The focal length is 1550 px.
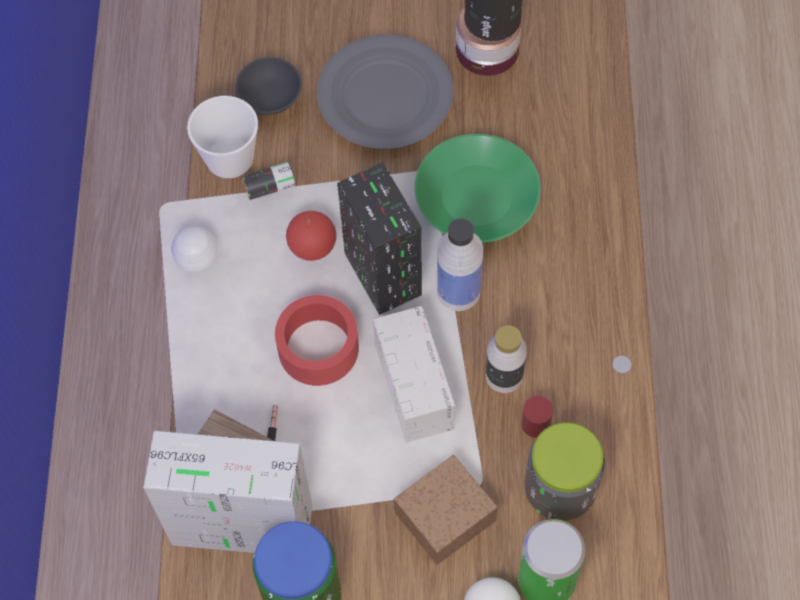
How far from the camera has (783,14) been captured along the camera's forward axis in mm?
2995

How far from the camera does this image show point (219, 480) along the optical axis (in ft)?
5.30

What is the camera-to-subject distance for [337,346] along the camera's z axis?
1900 millimetres

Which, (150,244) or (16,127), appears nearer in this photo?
(16,127)

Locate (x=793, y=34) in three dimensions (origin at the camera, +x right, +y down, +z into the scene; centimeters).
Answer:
(75.3, -50.8, 297.4)

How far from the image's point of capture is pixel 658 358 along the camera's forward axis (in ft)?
8.79

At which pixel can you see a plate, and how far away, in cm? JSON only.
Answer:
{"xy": [385, 91], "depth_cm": 206.1}

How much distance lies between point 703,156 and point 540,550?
4.508 feet

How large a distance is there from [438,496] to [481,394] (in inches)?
6.47

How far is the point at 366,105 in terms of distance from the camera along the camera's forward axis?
2051mm

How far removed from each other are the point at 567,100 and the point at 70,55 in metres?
1.10

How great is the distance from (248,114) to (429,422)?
473 mm

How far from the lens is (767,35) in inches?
117.08

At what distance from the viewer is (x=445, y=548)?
1.74 meters

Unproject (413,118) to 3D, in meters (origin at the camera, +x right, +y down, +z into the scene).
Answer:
(0.018, -0.238, 2.040)

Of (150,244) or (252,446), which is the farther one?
(150,244)

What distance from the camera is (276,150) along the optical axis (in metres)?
2.03

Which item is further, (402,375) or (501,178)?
(501,178)
